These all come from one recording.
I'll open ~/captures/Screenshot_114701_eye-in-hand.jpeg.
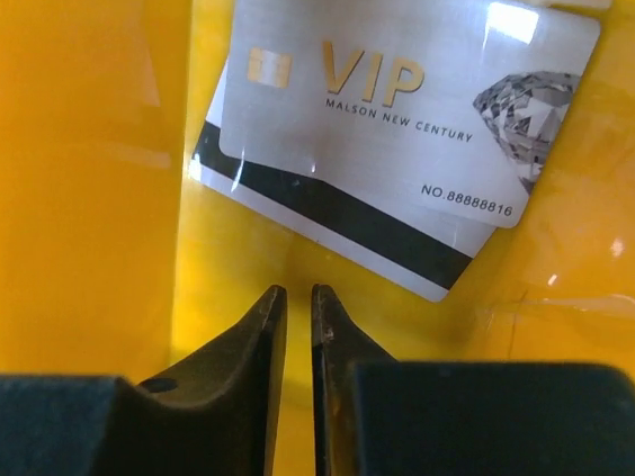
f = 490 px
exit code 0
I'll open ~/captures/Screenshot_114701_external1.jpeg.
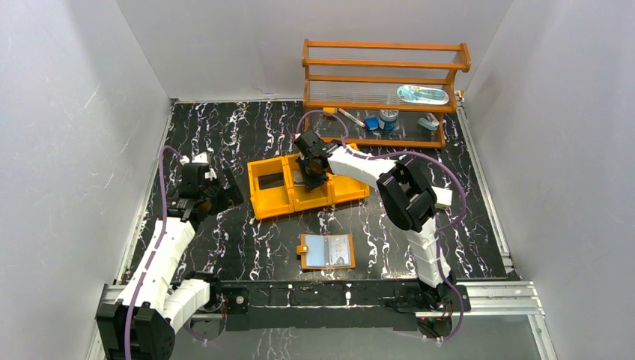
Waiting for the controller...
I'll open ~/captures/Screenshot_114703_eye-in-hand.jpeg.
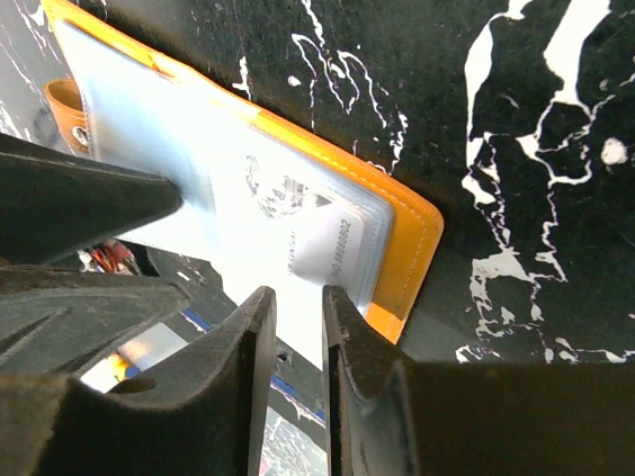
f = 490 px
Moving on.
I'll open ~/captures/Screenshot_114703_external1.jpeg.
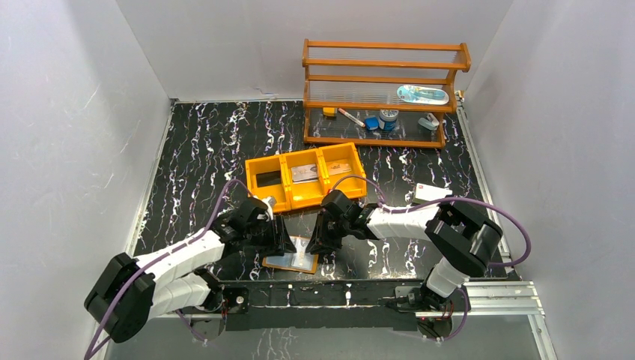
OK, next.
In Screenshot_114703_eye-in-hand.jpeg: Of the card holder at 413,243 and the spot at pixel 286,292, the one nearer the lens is the card holder at 413,243.
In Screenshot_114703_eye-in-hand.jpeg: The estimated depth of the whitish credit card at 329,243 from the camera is 142 mm.
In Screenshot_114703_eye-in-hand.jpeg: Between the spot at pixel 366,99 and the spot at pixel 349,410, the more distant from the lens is the spot at pixel 366,99.
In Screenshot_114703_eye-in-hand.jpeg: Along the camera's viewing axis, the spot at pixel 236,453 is 94 mm out.
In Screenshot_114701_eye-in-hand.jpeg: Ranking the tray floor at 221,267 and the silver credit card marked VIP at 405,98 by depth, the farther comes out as the tray floor.
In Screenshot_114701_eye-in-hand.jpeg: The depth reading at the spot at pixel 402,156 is 124 mm.
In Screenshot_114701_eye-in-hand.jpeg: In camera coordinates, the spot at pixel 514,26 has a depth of 107 mm.
